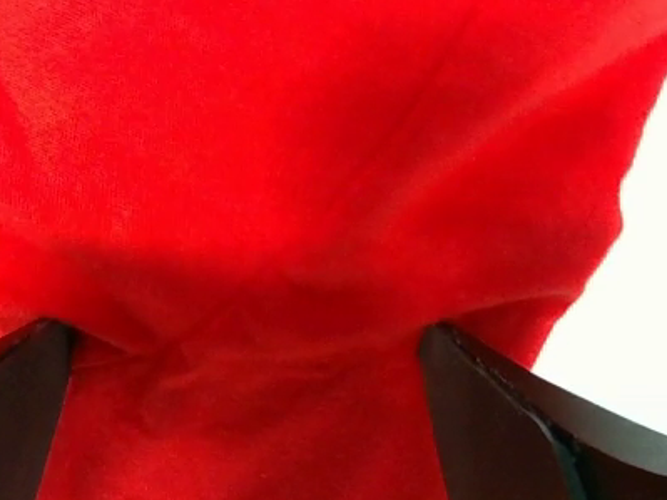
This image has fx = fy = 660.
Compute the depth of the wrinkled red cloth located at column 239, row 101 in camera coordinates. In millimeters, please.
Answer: 121 mm
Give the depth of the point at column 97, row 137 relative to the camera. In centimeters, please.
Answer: 12.1 cm
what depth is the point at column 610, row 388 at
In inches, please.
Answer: 6.1 in
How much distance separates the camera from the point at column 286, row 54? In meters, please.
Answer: 0.118 m
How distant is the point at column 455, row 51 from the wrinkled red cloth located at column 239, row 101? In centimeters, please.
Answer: 4.0 cm
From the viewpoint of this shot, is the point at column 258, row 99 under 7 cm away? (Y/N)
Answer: N
